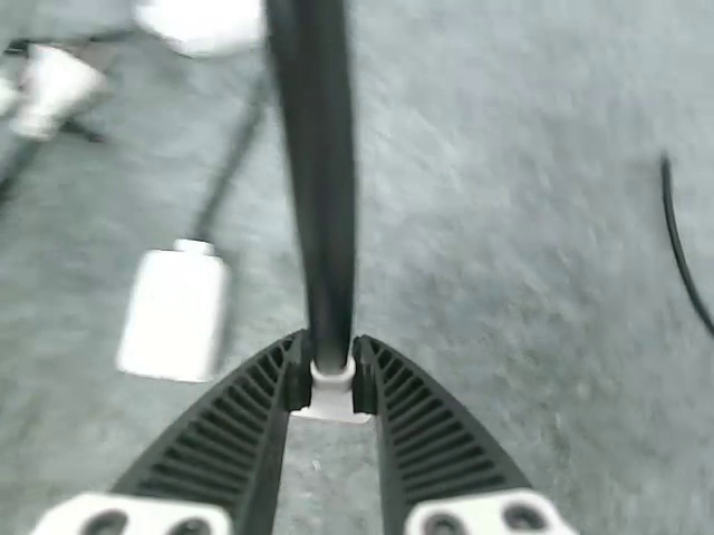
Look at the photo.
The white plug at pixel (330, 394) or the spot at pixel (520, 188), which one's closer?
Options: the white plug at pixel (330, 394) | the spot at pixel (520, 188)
the white plug at pixel (330, 394)

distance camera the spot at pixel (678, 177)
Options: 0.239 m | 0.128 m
0.239 m

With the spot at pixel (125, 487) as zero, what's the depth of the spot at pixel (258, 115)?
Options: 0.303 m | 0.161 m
0.161 m

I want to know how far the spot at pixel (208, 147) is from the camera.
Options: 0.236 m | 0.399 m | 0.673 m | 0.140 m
0.236 m

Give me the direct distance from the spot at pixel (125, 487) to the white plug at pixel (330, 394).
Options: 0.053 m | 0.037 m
0.053 m

